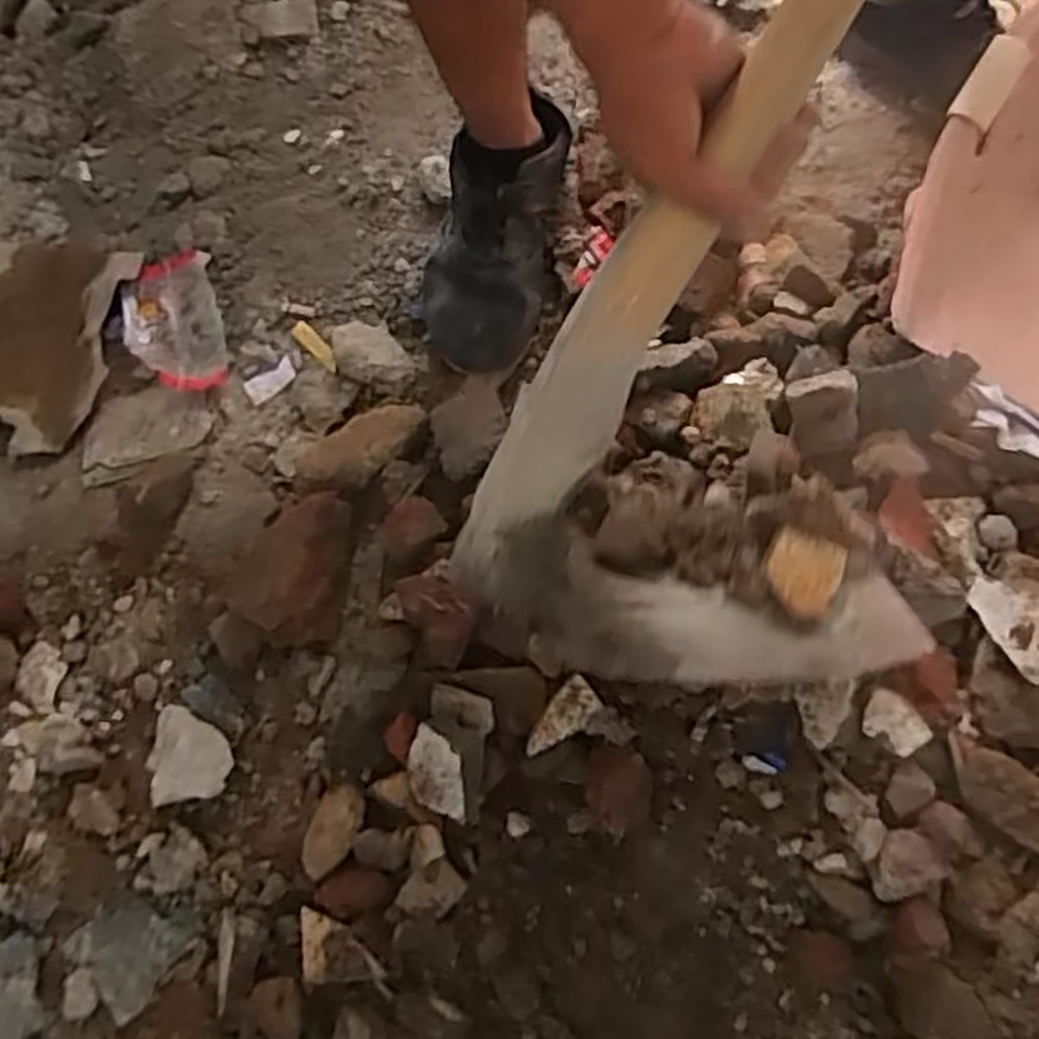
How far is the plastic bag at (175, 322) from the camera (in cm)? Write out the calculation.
Opposite edges: (188, 251), (188, 393)
True size ≈ 13.1 cm
Apparent size = 393 - 251 = 142 px
Focal length ≈ 920 px
Depth = focal length · true size / apparent size = 920 · 13.1 / 142 = 84.9 cm
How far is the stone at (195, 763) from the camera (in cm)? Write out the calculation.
Opposite edges: (177, 704), (177, 806)
True size ≈ 7.9 cm
Apparent size = 806 - 704 = 102 px
Depth = focal length · true size / apparent size = 920 · 7.9 / 102 = 71.3 cm
